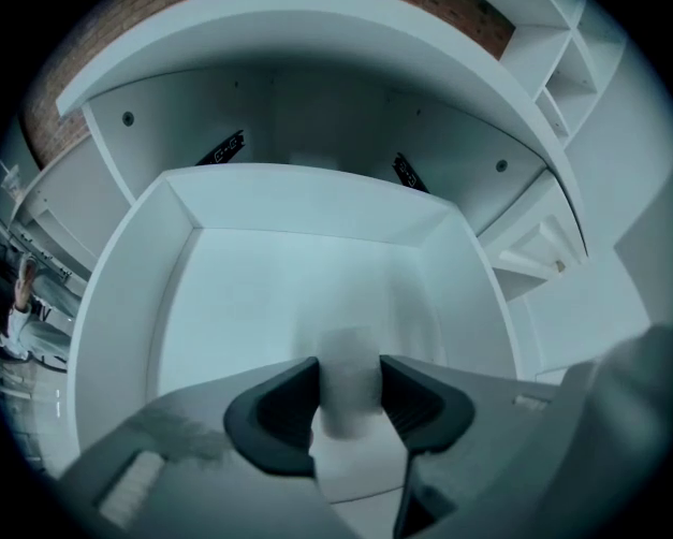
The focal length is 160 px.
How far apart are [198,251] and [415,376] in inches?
8.94

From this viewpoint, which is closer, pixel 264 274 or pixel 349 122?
pixel 264 274

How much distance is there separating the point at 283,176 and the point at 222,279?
115mm

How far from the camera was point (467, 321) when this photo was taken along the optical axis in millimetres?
133

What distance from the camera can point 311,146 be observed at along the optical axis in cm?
27.1

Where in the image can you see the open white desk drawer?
[125,317]

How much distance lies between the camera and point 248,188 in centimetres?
13.3

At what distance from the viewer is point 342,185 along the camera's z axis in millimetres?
138

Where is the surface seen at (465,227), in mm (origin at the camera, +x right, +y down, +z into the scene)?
(141, -48, 146)

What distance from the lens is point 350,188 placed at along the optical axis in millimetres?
141

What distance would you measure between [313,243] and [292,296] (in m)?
0.068

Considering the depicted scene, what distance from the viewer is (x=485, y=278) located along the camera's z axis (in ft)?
0.391

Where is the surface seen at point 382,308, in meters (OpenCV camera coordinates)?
(0.048, 0.041, 0.162)

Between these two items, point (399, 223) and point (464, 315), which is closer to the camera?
point (464, 315)

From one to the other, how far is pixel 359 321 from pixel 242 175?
0.573ft

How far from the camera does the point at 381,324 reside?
0.154m

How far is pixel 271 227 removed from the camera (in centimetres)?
17.6

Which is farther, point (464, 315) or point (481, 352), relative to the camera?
point (464, 315)
